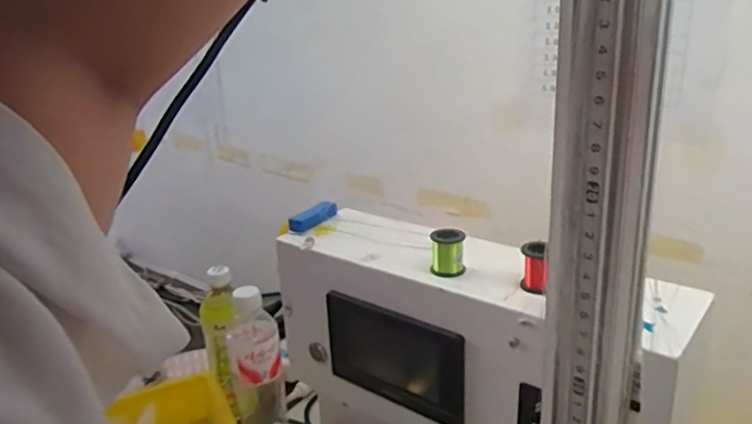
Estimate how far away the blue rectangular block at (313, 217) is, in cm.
60.1
